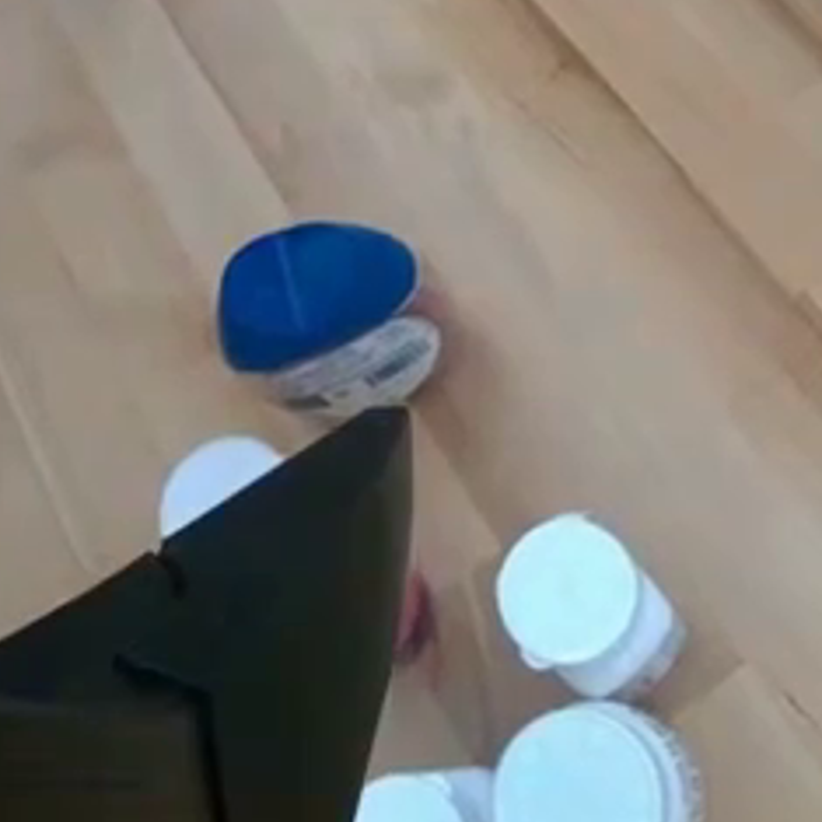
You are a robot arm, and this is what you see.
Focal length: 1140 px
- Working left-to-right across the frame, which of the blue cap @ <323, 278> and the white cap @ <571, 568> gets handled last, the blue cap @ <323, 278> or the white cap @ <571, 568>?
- the white cap
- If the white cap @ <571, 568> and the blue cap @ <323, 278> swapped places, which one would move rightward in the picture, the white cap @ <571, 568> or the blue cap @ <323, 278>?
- the blue cap
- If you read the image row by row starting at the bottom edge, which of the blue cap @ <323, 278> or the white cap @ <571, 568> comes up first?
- the white cap
